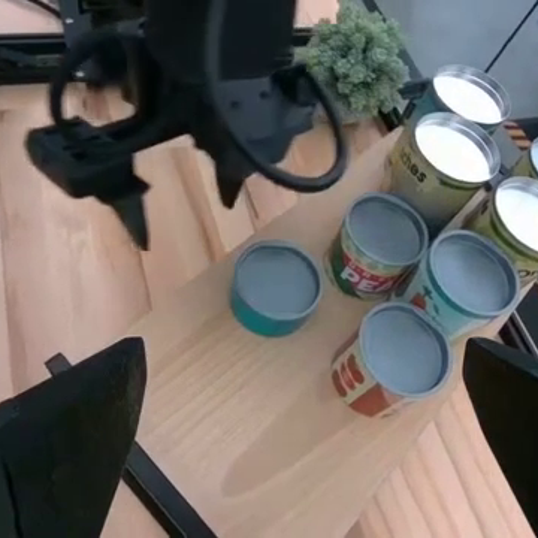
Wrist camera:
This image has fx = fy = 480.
<question>What forward advance puts the fingertips level with the teal can near column 275, row 284?</question>
<answer>22.8 cm</answer>
<question>what move, relative to the hand itself, reaches the tomato-labelled can near column 392, row 366</question>
<answer>Right: 6.9 cm, down: 10.8 cm and forward: 17.0 cm</answer>
<question>What distance is the silver-topped can near column 444, row 156 from the robot's fingertips?</question>
<answer>28.8 cm</answer>
<question>The teal can near column 275, row 284 sideways from the fingers: how far?</question>
<answer>Left: 0.4 cm</answer>
